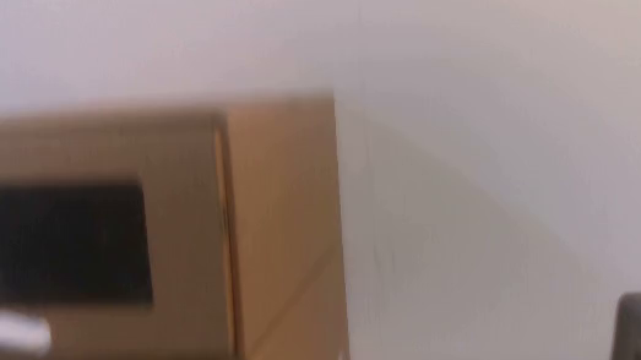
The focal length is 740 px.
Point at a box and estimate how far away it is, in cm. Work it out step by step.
Position in the image: (164, 234)
Edge pixels: (162, 111), (173, 356)
Span in pixels = √((173 - 162)² + (356 - 111)²) = 245 px
True span ≈ 14.8 cm
Distance from the camera = focal length × true span / span in pixels = 740 × 14.8 / 245 = 44.7 cm
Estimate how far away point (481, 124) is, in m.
0.77
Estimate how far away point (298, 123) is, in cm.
61.5
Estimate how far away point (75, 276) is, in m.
0.45
